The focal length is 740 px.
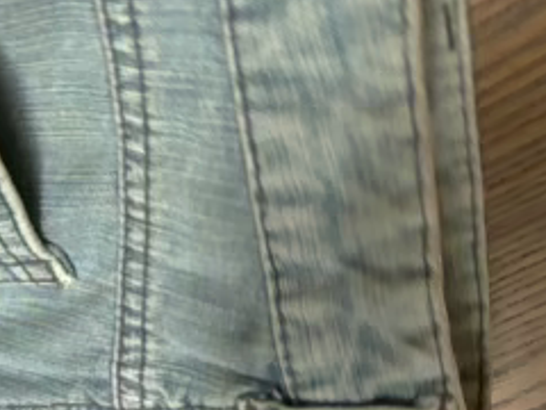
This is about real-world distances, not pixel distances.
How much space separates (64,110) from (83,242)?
38 mm

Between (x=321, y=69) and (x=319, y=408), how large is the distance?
98 millimetres

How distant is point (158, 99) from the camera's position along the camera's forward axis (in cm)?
20.4

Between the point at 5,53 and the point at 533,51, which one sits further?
the point at 5,53

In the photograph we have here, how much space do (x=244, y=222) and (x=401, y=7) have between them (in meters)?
0.071

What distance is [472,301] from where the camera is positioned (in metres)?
0.205

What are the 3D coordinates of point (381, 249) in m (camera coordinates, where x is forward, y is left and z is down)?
(0.201, -0.030, 0.012)

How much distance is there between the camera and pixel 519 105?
18.8 cm

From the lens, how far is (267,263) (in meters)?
0.207

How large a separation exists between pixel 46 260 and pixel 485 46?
5.44 inches

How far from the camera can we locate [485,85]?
0.189 metres

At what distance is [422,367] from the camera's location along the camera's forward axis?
0.683 feet

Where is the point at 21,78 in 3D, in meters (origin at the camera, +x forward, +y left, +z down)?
(0.212, 0.069, -0.035)

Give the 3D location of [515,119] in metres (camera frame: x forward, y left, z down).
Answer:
(0.190, -0.064, -0.022)

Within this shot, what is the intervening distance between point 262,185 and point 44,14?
7.5 centimetres

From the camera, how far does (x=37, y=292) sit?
226 mm

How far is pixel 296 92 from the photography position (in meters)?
0.194

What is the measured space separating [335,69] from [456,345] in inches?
3.39

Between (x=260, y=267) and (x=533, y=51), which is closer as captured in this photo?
(x=533, y=51)

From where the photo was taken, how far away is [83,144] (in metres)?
0.214
